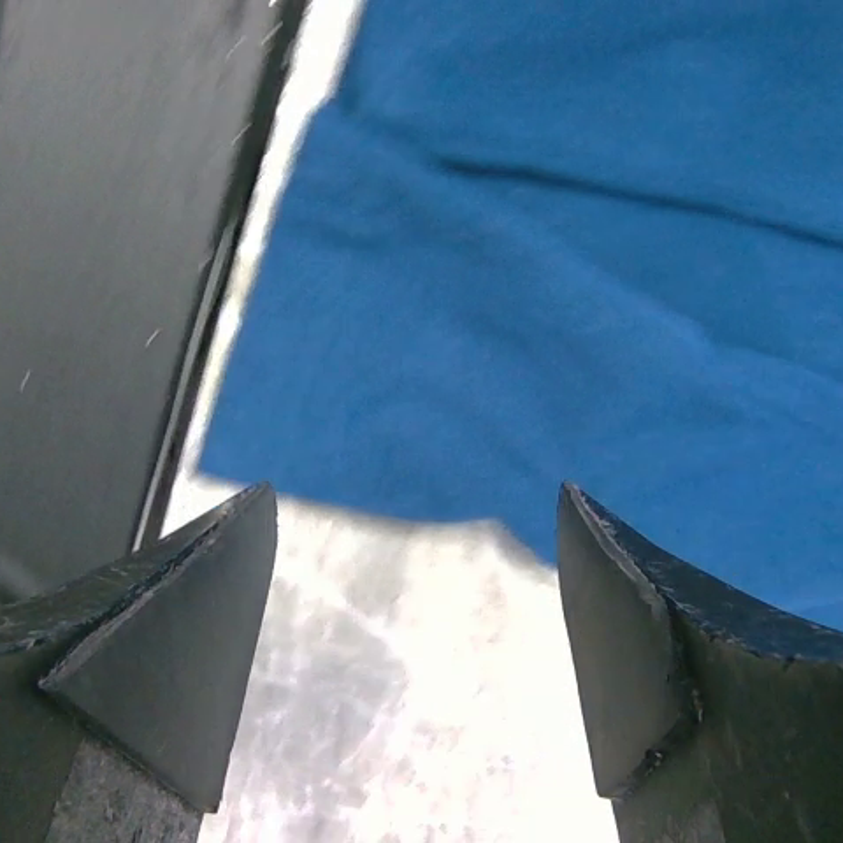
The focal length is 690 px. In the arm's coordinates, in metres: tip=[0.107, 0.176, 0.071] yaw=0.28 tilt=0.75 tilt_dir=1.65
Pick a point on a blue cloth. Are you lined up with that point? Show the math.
Blue cloth: pixel (647, 253)
Going straight down, the gripper lands at: (385, 448)
Error right in the picture ≈ 0.083 m
Error up in the picture ≈ 0.059 m
Picture right, in the arm's axes = (cos(yaw), sin(yaw)) = (cos(0.28), sin(0.28)) = (0.961, 0.276)
Picture up, in the arm's axes = (-sin(yaw), cos(yaw)) = (-0.276, 0.961)
Move = error right × picture right + error up × picture up = 0.083 × (0.961, 0.276) + 0.059 × (-0.276, 0.961) = (0.063, 0.080) m
Goal = tip + move = (0.107, 0.176) + (0.063, 0.080) = (0.170, 0.256) m
Distance to move = √(0.063² + 0.080²) = 0.102 m
Lined up (within 0.02 m)? 0.102 ≥ 0.02, so no
